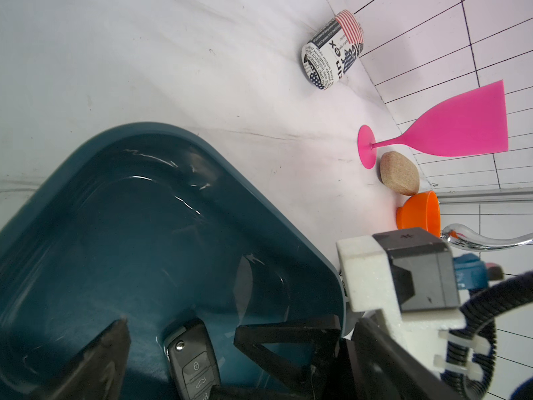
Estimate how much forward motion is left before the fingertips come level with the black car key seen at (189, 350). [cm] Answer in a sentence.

The approach-axis offset between the TCP and the black car key seen at (189, 350) is 3.7 cm.

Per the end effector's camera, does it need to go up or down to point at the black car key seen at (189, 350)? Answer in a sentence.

In this camera frame, the fingers aim at the black car key seen at (189, 350) once they move down.

